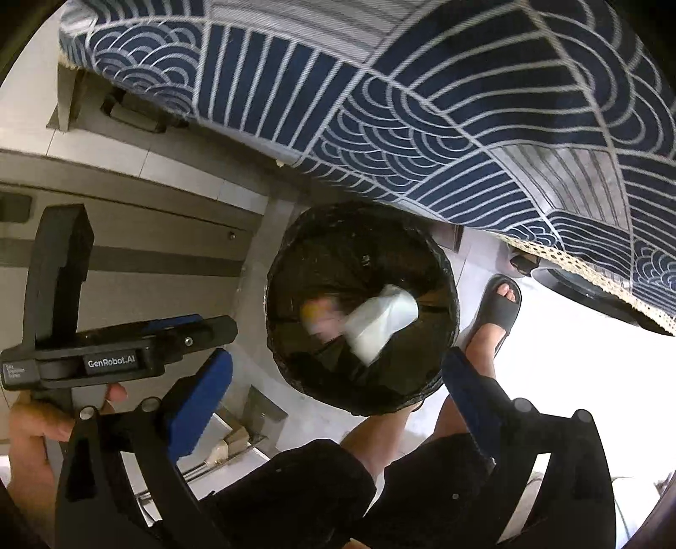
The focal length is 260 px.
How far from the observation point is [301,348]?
0.363 m

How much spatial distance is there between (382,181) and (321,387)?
26.4 centimetres

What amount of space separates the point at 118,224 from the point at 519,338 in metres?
1.211

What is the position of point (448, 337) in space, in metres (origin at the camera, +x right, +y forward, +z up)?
(0.125, 0.261, -0.063)

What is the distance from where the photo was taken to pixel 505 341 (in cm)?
65.7

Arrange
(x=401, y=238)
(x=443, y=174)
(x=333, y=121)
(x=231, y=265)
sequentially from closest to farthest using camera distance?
(x=333, y=121), (x=443, y=174), (x=401, y=238), (x=231, y=265)

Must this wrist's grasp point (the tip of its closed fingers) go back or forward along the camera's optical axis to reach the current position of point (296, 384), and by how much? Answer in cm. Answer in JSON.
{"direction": "forward", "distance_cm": 18.0}

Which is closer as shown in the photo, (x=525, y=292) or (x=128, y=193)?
(x=128, y=193)

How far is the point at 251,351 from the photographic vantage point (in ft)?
3.456

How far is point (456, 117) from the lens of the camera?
0.094 m

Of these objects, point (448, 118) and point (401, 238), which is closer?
point (448, 118)

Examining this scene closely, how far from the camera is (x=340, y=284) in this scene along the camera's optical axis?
1.267 ft

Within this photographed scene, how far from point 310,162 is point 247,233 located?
89.9 centimetres

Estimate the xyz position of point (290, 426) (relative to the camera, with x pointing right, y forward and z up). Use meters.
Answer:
(-0.188, 0.973, -0.623)

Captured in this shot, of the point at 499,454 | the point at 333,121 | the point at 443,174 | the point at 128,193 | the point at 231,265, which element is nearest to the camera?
the point at 499,454

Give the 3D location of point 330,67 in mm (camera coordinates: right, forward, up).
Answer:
(-2, 85, 93)

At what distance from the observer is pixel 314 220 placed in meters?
0.306

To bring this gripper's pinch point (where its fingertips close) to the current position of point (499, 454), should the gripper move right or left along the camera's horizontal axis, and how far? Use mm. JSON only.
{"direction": "right", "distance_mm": 47}

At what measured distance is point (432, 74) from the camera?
0.073 m

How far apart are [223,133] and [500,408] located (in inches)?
7.98

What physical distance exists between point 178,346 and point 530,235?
257mm

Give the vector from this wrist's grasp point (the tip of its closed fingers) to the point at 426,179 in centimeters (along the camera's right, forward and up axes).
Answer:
(5.7, 2.1, 10.1)

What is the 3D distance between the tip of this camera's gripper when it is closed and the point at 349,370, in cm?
24.9

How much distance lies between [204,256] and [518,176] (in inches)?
36.71

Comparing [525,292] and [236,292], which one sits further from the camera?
[236,292]

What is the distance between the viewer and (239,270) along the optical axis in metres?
1.036

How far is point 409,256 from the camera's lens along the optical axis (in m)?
0.337
